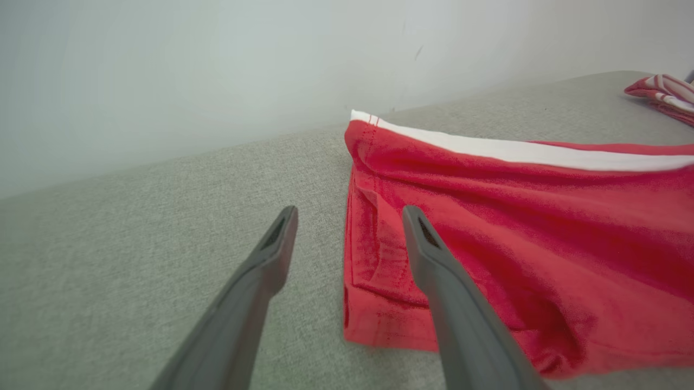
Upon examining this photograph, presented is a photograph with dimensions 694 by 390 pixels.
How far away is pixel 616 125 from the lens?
10.97 inches

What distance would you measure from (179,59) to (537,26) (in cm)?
58.0

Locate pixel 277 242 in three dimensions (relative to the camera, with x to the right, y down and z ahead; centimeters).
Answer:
(-2.2, 1.9, 8.9)

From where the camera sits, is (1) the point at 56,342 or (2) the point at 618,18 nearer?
(1) the point at 56,342

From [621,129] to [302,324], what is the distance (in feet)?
1.252

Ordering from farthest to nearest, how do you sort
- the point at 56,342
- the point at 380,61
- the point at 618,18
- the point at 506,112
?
the point at 618,18
the point at 380,61
the point at 506,112
the point at 56,342

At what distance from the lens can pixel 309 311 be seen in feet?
0.387

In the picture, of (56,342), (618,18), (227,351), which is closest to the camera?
(227,351)

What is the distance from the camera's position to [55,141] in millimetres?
265

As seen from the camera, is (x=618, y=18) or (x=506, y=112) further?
(x=618, y=18)

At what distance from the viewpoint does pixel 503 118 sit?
0.964 feet

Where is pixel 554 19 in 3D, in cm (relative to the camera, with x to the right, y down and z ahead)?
(39.3, -31.3, 47.0)

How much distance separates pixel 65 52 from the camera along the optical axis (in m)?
0.229

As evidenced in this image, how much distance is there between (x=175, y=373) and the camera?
0.050 m

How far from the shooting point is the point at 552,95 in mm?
351

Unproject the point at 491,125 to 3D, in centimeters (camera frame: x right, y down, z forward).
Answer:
(15.7, -6.5, 27.9)

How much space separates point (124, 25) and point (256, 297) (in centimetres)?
30.4

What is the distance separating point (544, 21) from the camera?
18.34 inches

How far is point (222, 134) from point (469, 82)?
16.96 inches

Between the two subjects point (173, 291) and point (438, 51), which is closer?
point (173, 291)

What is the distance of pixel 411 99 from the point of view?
0.450 metres

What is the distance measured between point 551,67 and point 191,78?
0.673 metres

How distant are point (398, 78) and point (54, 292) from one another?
0.428 meters
